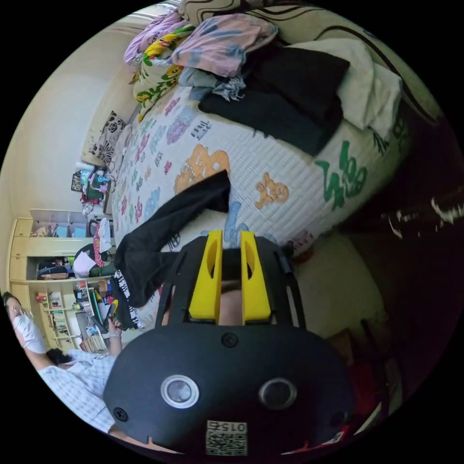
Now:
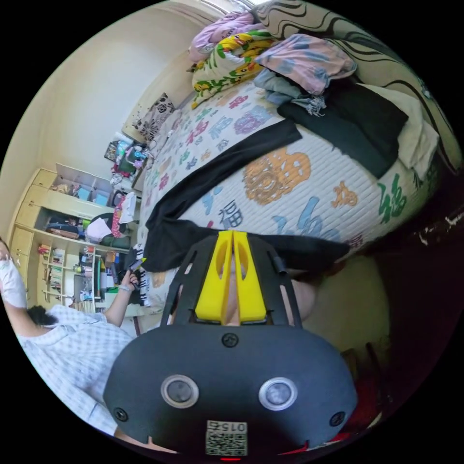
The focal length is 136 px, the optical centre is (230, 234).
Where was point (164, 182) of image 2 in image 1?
[124, 205]
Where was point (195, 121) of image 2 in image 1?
[141, 135]
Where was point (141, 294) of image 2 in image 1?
[133, 318]
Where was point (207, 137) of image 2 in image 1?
[148, 152]
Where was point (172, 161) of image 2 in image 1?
[127, 182]
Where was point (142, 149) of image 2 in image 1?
[104, 172]
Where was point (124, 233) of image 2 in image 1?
[107, 260]
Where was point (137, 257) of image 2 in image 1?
[120, 285]
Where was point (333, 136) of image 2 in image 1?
[255, 118]
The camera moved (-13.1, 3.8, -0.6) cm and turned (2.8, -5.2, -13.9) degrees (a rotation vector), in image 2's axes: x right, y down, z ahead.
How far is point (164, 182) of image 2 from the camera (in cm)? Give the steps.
Match in image 1: (124, 205)
Lens distortion: too large to triangulate
Depth by eye ≈ 78.9 cm
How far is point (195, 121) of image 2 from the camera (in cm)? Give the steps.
Match in image 1: (141, 135)
Lens distortion: too large to triangulate
Depth by eye ≈ 75.6 cm
